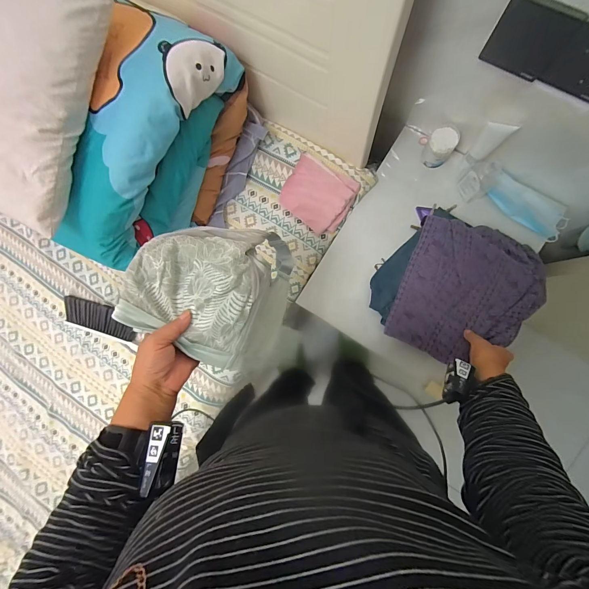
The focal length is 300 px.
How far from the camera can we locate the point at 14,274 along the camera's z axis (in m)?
0.844

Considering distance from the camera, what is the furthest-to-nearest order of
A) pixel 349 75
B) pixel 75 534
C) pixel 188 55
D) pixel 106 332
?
pixel 106 332, pixel 349 75, pixel 188 55, pixel 75 534

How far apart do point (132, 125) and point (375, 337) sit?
0.601 metres

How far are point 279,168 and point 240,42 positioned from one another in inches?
9.30

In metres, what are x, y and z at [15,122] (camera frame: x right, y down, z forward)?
(-0.364, -0.225, 0.394)

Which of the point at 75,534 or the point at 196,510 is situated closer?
the point at 196,510

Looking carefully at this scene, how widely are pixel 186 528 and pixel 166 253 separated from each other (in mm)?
281

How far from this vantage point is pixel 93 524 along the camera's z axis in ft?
0.912

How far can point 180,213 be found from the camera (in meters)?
0.616

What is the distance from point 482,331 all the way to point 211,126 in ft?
2.106

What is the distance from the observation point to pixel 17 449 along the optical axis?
0.809 meters

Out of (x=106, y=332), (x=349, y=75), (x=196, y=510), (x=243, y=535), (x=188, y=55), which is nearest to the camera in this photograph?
(x=243, y=535)

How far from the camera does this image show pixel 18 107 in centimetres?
39.3

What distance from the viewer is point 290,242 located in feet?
2.328

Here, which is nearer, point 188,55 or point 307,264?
point 188,55

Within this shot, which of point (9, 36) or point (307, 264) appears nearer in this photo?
point (9, 36)

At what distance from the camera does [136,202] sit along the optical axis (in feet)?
1.618

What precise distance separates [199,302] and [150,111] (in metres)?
0.305

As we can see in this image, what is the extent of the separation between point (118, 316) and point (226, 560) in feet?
0.930

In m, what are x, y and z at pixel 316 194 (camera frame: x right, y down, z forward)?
(0.049, -0.223, 0.671)

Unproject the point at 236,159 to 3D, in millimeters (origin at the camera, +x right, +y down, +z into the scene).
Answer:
(-135, -313, 698)

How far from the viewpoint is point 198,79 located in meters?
0.473

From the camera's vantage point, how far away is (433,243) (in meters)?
0.597
